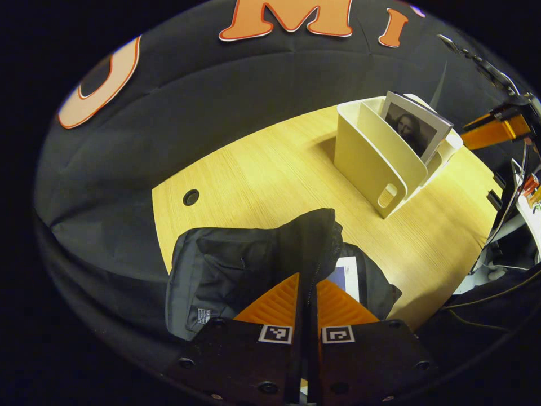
1. Give an estimate of the distance between the spot at (360, 153) and the spot at (275, 192). (Unit: meters)
0.225
2. camera-to-spot at (195, 167) minus camera-to-spot at (231, 103) (meters)?
0.116
3. Estimate the distance from the camera to the spot at (247, 128). (Unit: meters)
0.541
4. From this vantage point, how far off is the spot at (209, 216) (meters)?
0.441
5. the depth at the spot at (360, 153) (meters)?
0.315
